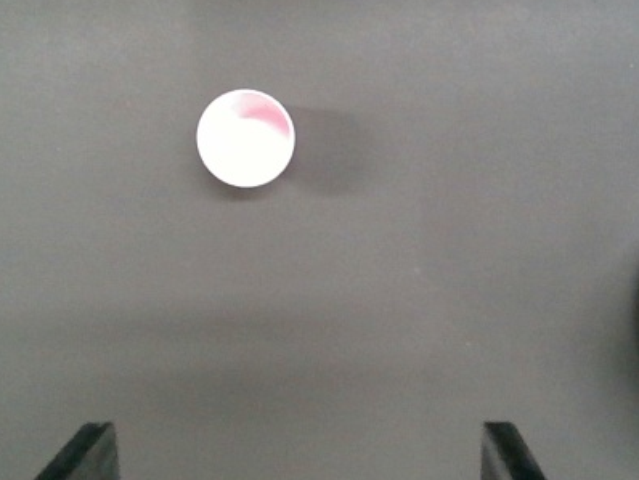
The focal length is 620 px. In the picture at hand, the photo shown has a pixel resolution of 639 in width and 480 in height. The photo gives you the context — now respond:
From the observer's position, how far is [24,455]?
64.6cm

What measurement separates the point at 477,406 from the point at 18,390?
18.03 inches

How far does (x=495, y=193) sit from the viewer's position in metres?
0.559

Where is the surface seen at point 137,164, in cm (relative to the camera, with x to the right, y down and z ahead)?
(-17.1, -7.1, 58.3)

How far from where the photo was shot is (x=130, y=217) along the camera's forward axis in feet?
1.943

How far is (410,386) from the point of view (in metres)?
0.599

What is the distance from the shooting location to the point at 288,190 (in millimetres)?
575

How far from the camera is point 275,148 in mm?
548

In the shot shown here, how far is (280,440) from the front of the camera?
2.033 ft

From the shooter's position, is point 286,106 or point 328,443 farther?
point 328,443

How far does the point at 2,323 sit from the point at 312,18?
424mm

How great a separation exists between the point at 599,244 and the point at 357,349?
24.3cm

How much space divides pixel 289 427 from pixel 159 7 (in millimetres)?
416

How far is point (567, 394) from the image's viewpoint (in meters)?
0.586

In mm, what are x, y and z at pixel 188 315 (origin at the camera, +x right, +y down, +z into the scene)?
(-126, 73, 604)

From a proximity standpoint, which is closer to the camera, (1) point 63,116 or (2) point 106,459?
(2) point 106,459

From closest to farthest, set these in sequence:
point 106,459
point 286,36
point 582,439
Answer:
point 106,459 → point 286,36 → point 582,439

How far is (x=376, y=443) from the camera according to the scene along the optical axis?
61.2 cm

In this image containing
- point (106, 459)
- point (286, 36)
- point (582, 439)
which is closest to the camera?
point (106, 459)

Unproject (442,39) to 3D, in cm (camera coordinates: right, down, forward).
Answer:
(10.8, -17.7, 54.0)

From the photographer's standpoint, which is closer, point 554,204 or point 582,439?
point 554,204

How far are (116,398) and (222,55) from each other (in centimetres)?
35.2

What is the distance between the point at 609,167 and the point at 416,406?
28.4cm
